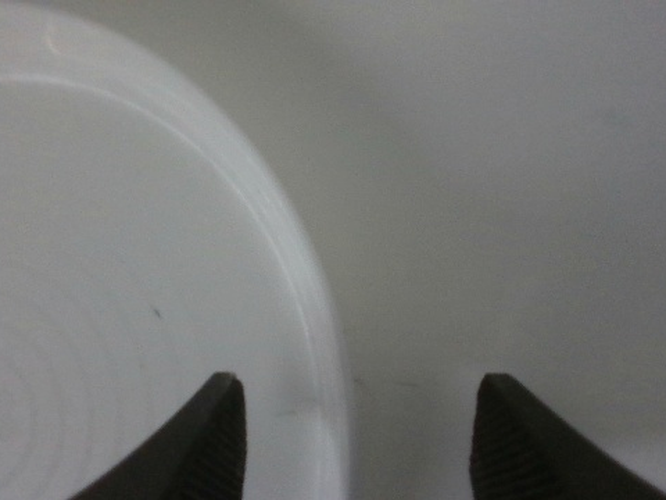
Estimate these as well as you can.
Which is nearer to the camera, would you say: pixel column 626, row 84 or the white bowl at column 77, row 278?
Pixel column 626, row 84 is closest.
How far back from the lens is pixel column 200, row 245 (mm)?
Its depth is about 146 mm.
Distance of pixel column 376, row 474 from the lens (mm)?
Approximately 133 mm.
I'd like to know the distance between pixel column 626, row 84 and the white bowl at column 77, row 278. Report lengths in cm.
It's about 13.1 cm.
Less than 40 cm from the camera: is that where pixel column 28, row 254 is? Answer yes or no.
yes
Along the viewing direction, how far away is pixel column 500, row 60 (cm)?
Maybe 13.6 cm.
